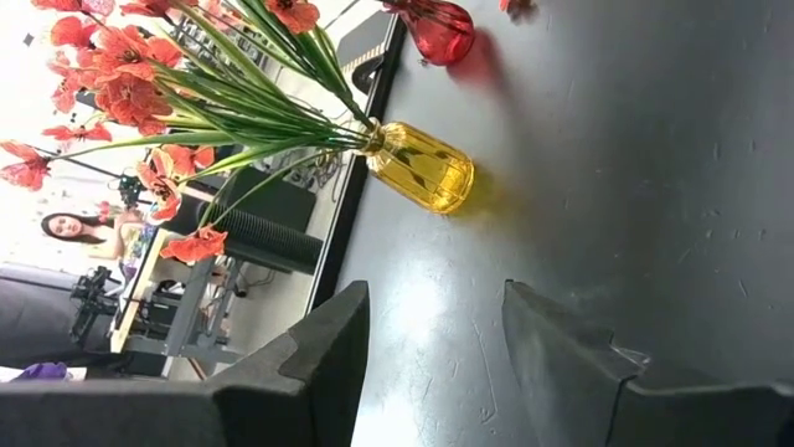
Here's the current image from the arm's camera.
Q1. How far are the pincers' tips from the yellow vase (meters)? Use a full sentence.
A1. The yellow vase lies roughly 0.254 metres from the fingertips.

